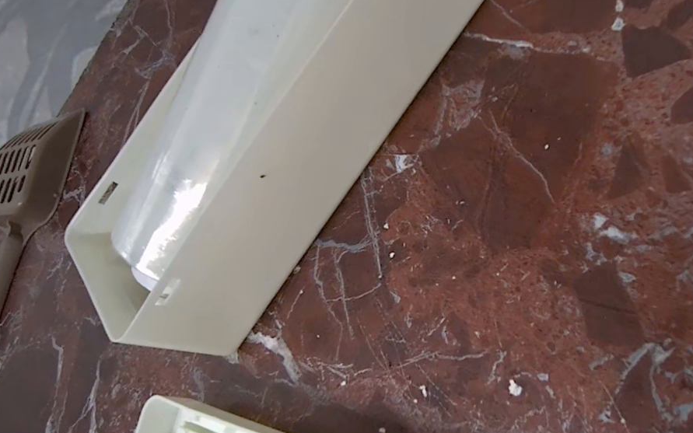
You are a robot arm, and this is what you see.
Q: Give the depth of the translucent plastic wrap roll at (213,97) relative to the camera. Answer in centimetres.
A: 26.1 cm.
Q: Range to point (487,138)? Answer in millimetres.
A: 247 mm.
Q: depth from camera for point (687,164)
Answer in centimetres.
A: 18.4 cm.
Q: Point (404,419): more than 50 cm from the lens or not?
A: No.
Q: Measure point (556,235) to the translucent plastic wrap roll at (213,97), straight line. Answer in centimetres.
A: 16.6 cm.
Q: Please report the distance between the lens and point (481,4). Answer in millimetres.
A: 276 mm.
